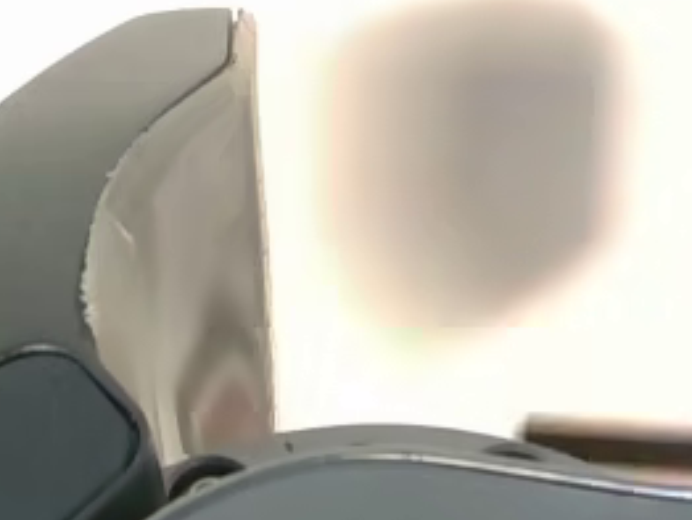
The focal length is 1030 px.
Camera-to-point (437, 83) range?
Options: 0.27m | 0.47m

0.27m

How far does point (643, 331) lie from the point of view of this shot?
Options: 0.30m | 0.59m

0.30m

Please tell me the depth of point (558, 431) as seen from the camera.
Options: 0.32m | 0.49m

0.32m

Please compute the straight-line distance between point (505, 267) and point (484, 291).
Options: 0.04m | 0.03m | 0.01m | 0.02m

0.01m

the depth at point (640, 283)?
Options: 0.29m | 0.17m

0.29m

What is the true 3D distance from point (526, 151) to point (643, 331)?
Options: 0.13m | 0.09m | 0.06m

0.06m

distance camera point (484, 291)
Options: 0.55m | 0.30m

0.30m

